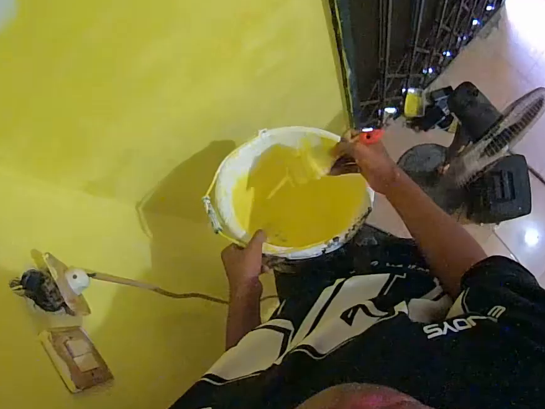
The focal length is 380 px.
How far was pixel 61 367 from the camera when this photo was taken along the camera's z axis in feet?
1.113

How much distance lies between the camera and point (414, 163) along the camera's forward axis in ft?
5.629

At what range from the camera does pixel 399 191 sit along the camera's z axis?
1.881ft

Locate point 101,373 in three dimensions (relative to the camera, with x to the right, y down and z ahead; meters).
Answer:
(-0.193, 0.207, 0.386)

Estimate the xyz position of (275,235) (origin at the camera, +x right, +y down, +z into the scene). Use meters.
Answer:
(0.006, 0.069, 0.851)

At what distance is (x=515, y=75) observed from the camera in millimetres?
1717

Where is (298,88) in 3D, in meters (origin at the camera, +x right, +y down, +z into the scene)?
(0.070, -0.301, 0.965)

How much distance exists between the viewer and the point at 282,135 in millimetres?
757

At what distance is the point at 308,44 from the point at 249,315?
598 millimetres

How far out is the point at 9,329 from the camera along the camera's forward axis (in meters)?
0.321

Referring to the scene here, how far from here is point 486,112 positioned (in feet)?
2.823

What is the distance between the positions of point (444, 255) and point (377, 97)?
44.08 inches

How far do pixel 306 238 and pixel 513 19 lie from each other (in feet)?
6.667

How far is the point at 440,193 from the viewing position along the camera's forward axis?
168.0cm

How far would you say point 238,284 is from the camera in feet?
1.807
